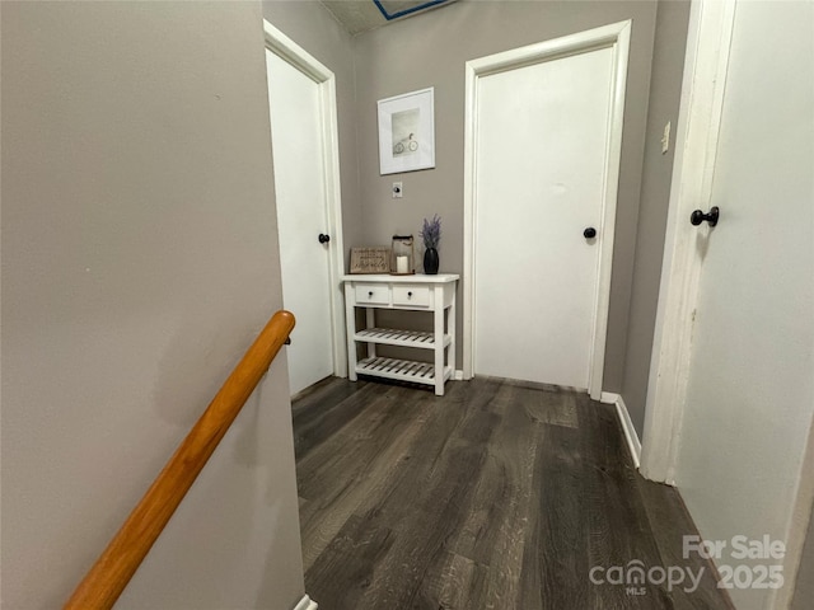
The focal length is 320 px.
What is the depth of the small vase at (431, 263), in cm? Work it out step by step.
Endpoints: (431, 247), (431, 275)
Actual span ≈ 17.4 cm
Apparent span = 275 - 247 = 28 px
Distance from the camera = focal length · actual span / apparent span = 320 · 17.4 / 28 = 198.9 cm
